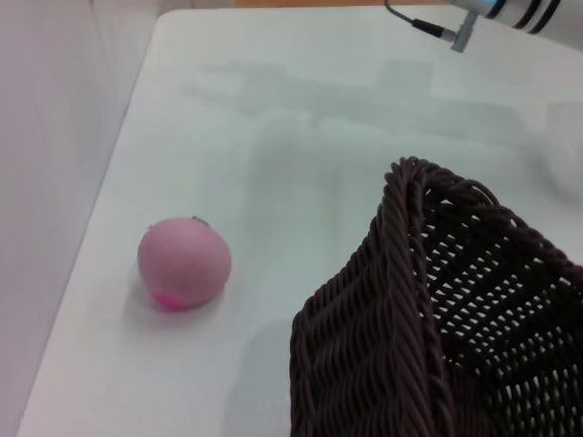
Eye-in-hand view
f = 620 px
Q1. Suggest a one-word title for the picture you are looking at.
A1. Basket

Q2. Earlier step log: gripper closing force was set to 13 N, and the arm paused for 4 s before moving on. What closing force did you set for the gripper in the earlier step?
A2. 13 N

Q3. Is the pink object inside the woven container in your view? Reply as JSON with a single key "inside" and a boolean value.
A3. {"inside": false}

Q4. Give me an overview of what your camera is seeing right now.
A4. A dark woven basket stands at the lower right of a pale, smooth surface, with a rounded pink object lying to its left. Part of some white equipment with black bands and a cable shows at the top right, and soft shadows fall across the surface.

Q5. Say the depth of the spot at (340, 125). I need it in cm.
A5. 62 cm, roughly.

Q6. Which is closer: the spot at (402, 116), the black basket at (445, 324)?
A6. Going with the black basket at (445, 324).

